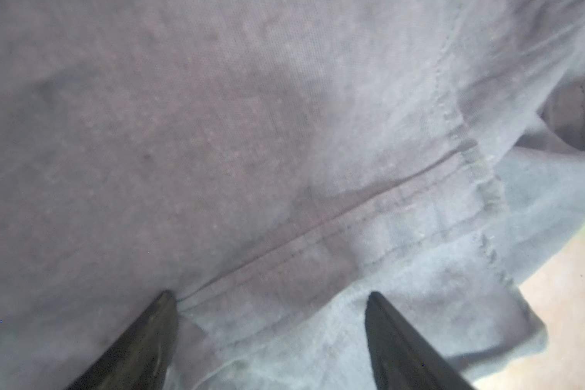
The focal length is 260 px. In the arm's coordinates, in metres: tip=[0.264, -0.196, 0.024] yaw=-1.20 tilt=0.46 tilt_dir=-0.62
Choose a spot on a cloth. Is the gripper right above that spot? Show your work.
Cloth: at (268, 109)
Spot straight below the gripper: (260, 298)
Offset right in the image: about 0.005 m
Offset up in the image: about 0.067 m
Image right, in the arm's axes = (cos(yaw), sin(yaw)) = (cos(-1.20), sin(-1.20)) = (0.362, -0.932)
Image up, in the arm's axes = (-sin(yaw), cos(yaw)) = (0.932, 0.362)
Move = offset right * image right + offset up * image up = 0.005 * (0.362, -0.932) + 0.067 * (0.932, 0.362) = (0.064, 0.020) m
Target = tip + move = (0.264, -0.196) + (0.064, 0.020) = (0.328, -0.176) m
Distance to move = sqrt(0.064^2 + 0.020^2) = 0.067 m
Lined up (within 0.02 m)? 0.067 >= 0.02, so no
